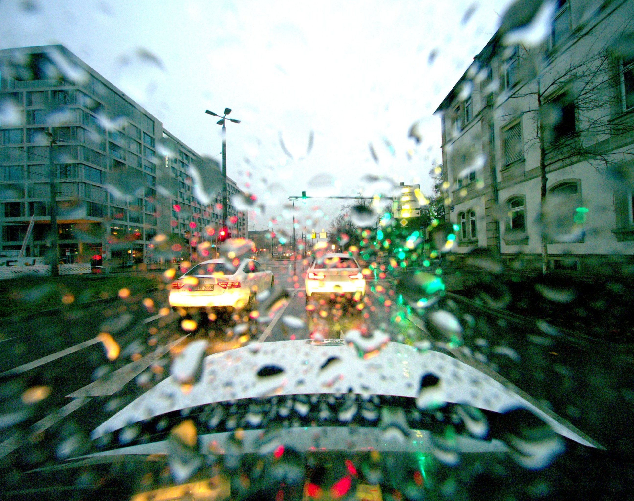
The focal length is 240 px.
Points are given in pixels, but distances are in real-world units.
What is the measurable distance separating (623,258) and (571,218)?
2.00 m

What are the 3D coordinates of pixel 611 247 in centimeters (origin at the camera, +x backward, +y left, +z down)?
(-801, -978, -4)

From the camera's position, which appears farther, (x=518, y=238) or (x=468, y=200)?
(x=468, y=200)

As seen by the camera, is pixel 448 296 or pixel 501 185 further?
pixel 501 185

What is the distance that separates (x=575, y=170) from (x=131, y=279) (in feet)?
78.8

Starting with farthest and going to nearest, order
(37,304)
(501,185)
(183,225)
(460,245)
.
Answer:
(183,225), (460,245), (501,185), (37,304)

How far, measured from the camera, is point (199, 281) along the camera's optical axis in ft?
17.3

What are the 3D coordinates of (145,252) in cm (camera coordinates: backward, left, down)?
(-5384, 3993, 73)

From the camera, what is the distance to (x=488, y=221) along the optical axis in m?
13.6

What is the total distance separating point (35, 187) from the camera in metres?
40.2

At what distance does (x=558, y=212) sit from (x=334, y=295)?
10697 millimetres

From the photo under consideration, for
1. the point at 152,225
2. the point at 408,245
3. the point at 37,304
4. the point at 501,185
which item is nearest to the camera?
the point at 37,304

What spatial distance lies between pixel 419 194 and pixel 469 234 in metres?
4.19

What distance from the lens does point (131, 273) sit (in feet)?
70.5

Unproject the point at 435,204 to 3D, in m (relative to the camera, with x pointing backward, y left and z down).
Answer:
(-15.59, -7.52, -2.90)

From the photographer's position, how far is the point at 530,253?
11125 mm

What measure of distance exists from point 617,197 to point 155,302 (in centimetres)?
1384

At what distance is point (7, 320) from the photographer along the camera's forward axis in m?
5.32

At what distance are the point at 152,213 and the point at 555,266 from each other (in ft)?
224

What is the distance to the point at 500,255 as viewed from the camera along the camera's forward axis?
511 inches

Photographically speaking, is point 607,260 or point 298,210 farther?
point 298,210

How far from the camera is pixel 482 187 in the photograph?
555 inches

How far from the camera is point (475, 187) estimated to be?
583 inches
